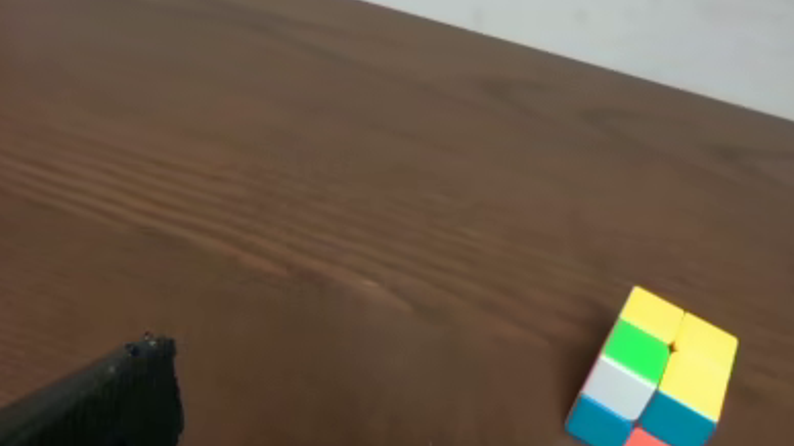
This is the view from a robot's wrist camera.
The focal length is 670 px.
The cube @ (x=643, y=416): nearer than 8.5cm to the end effector's fingertips? Reply YES or NO.

NO

